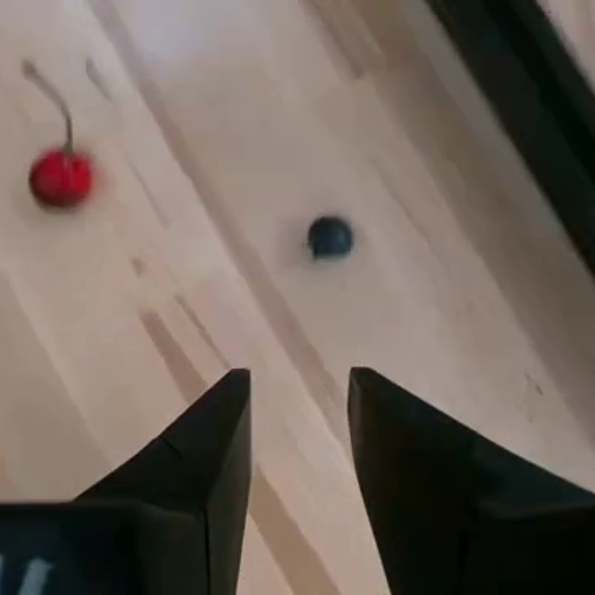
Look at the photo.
Between the dark berry at (x=331, y=240) and the red cherry at (x=60, y=177), the distance is 99 mm.
The true width of the dark berry is 15 mm.
The estimated depth of the dark berry from the camera is 172 mm.
The camera's distance to the red cherry comes out to 191 mm.
